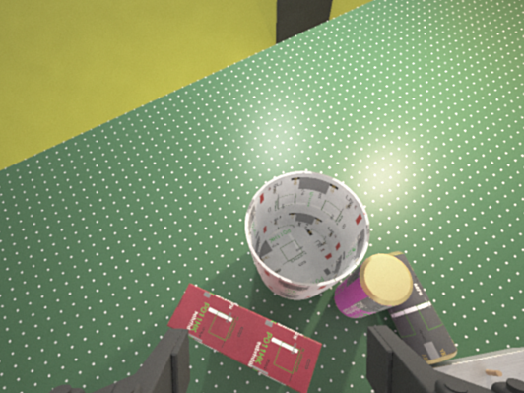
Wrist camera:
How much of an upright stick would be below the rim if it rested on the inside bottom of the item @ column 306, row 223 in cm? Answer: about 14.1 centimeters
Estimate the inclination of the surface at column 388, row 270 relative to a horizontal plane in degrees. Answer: about 0°
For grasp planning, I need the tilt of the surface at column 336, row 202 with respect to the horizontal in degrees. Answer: about 88°
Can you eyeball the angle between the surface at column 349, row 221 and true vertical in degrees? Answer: about 3°
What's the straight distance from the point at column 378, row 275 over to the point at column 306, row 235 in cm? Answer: about 16.7 centimeters
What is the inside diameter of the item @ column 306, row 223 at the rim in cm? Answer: about 12.7 centimeters
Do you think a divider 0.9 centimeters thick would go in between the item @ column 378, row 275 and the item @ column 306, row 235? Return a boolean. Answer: false
